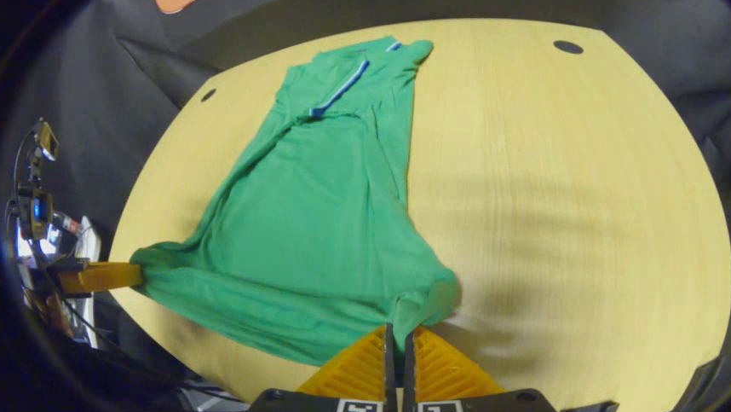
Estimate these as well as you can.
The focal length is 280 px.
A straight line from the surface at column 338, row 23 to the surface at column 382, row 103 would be 386 millimetres long.
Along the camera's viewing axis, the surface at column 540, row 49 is 306 millimetres out.
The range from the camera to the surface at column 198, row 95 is 674 millimetres.
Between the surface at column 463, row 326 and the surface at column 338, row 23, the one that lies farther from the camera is the surface at column 338, row 23.
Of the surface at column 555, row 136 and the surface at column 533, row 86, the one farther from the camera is the surface at column 533, row 86.
